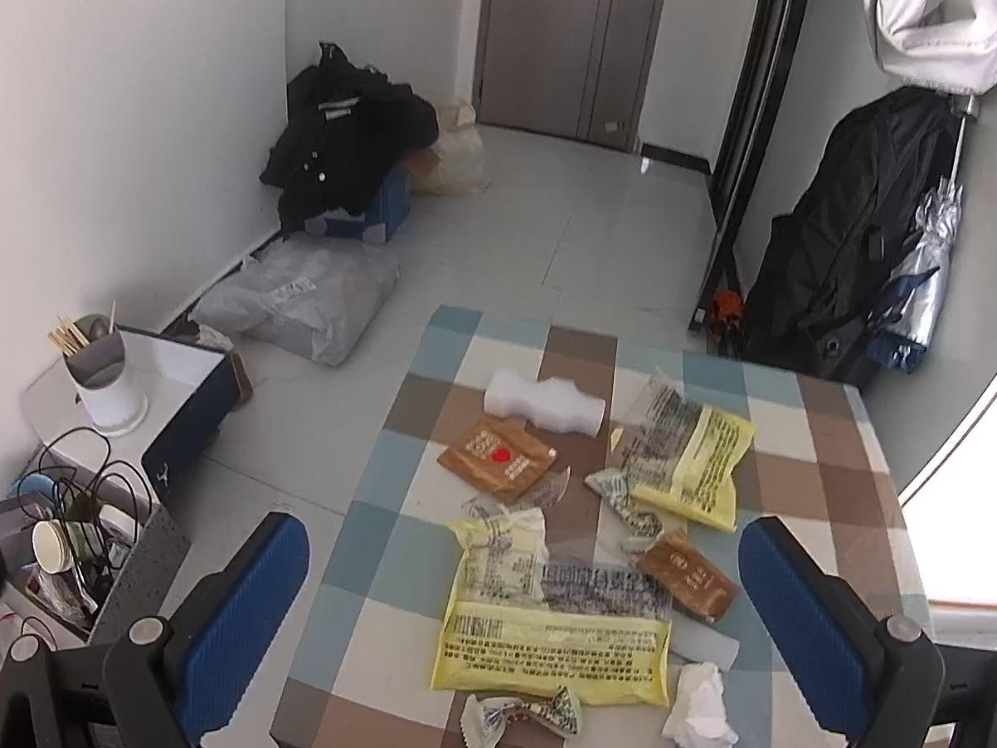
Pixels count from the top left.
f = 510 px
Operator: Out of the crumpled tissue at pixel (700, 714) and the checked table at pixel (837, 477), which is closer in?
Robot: The crumpled tissue
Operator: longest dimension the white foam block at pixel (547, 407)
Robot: Roughly 0.091 meters
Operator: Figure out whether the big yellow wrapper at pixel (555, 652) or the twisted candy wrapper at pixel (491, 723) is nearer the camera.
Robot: The twisted candy wrapper
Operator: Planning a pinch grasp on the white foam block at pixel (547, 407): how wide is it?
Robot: Roughly 0.040 meters
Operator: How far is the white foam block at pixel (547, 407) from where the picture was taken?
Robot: Roughly 0.379 meters
